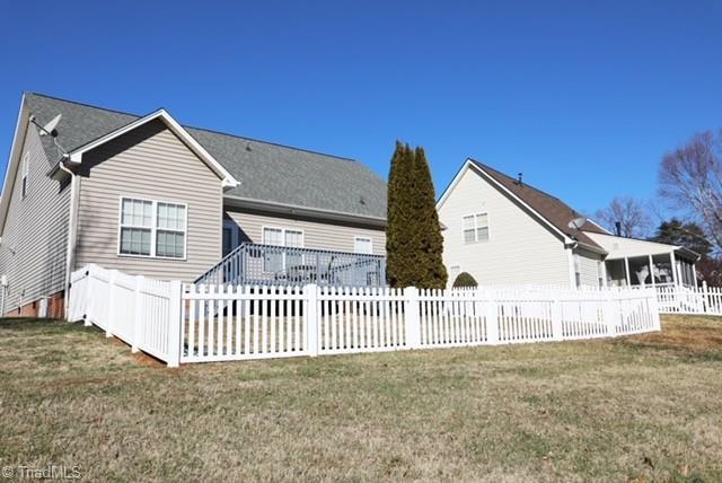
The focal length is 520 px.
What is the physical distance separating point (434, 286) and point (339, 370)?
7.30 m

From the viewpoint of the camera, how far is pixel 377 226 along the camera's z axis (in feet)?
66.3

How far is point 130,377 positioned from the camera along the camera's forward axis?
6.38m

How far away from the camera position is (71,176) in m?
12.9

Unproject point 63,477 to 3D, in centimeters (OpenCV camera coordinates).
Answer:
(-192, 152, 338)

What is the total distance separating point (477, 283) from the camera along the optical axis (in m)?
23.6

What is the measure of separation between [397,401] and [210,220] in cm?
1044

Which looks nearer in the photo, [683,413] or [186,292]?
[683,413]

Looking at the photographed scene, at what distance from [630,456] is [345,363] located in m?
4.44

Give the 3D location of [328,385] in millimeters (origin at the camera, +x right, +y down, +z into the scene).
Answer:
(-387, 1731, 6312)

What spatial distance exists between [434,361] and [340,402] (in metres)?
3.10

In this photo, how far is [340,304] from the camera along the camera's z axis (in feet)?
29.3

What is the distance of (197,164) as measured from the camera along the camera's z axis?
14719 mm

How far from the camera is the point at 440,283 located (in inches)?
563

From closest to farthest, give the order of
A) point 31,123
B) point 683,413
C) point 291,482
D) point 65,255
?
point 291,482
point 683,413
point 65,255
point 31,123

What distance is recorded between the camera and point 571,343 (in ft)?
37.3

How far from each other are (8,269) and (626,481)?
2241cm

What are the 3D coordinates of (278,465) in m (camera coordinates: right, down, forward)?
(-0.59, 1.59, 3.72)

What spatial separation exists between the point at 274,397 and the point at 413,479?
2.44 m

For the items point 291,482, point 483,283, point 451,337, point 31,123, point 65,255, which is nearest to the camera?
point 291,482

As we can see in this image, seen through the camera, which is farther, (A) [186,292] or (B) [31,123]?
(B) [31,123]

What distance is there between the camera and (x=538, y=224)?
23250mm

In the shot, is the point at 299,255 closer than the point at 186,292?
No
